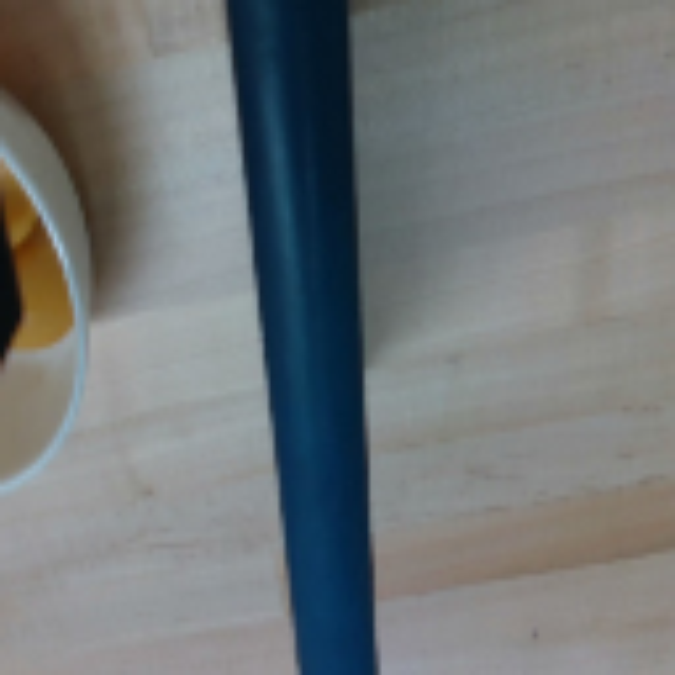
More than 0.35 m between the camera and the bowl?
No.
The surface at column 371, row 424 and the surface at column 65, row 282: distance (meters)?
0.135 m.
